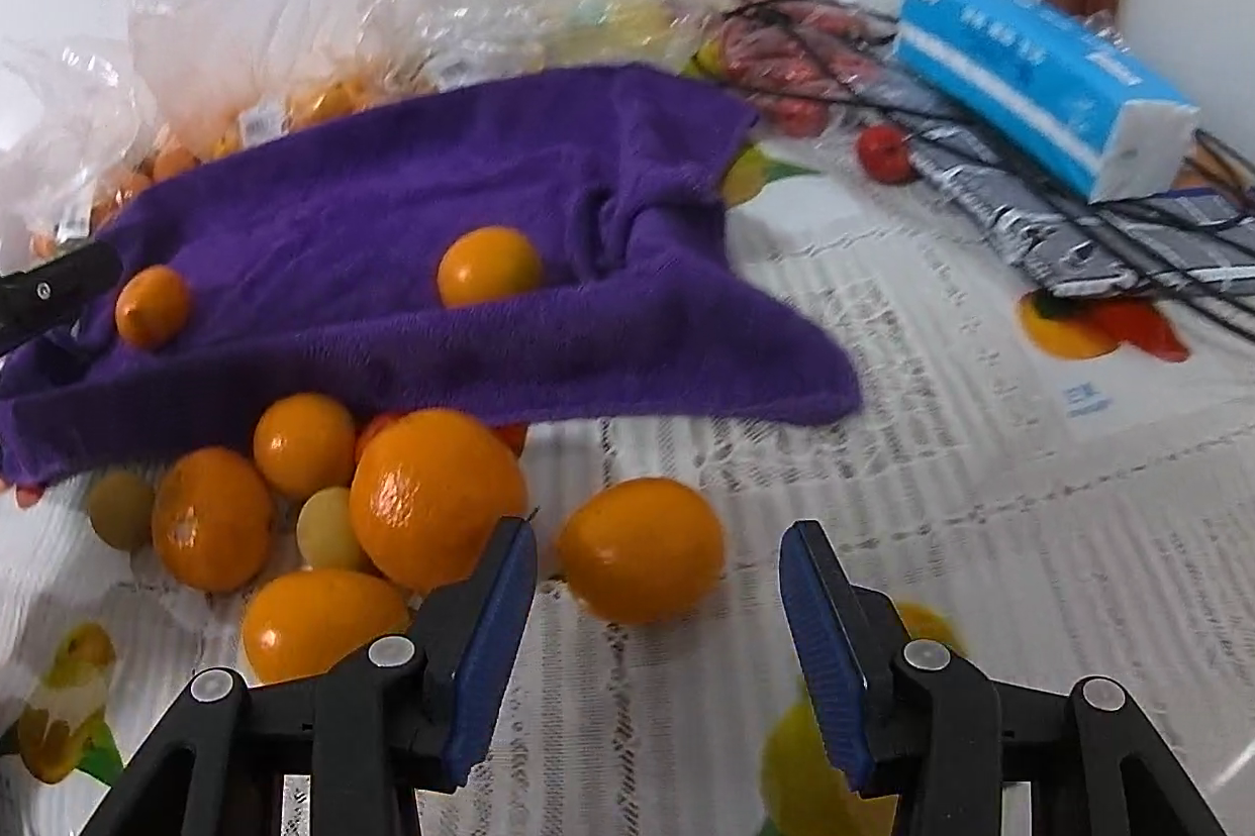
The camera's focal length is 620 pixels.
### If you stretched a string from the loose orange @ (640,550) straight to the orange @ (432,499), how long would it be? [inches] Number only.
2

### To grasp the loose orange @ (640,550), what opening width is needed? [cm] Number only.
3

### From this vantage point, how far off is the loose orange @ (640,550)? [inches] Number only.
5

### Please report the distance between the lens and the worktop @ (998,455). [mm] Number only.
155

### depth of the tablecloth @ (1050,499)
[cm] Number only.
14

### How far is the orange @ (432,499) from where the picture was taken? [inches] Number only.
5

